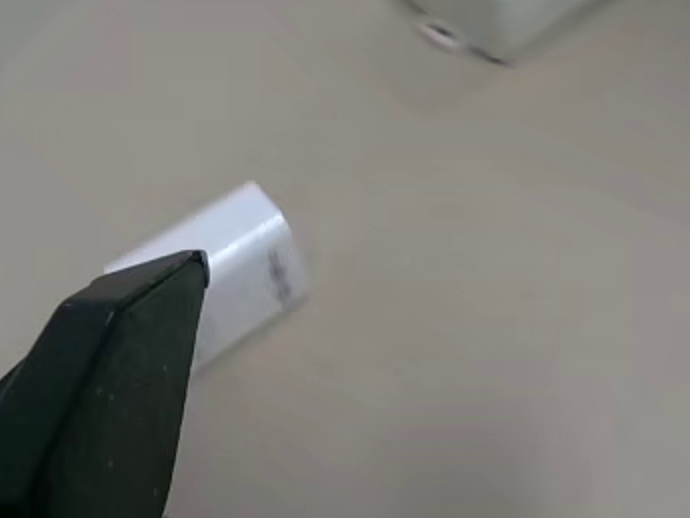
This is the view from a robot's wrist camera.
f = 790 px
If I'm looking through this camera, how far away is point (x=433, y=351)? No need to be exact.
21 cm.
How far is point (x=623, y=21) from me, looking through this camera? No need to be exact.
27 cm.
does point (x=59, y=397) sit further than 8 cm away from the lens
No.
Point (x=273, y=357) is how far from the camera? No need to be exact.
22 cm.
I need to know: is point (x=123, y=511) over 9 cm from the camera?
No.
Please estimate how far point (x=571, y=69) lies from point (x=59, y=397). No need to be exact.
23 cm.
